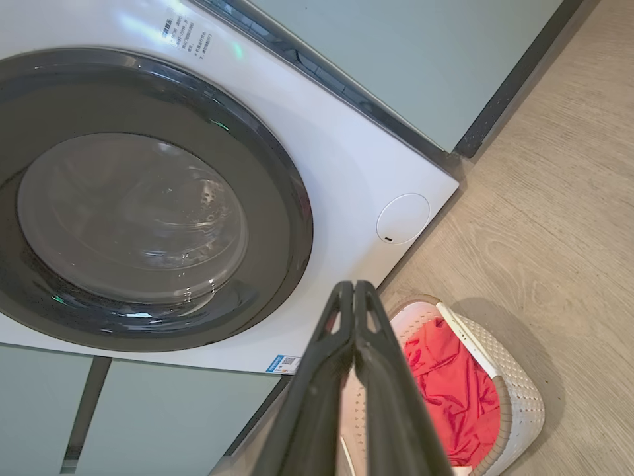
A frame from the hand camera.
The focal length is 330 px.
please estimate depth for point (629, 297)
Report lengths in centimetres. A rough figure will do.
35 centimetres
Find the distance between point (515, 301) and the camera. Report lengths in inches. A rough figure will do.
18 inches
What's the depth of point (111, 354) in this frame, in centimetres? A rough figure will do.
64 centimetres
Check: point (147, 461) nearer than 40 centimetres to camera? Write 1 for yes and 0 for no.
0
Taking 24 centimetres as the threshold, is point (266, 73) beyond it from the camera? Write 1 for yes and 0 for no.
1
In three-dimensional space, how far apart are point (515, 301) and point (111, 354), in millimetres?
718 millimetres
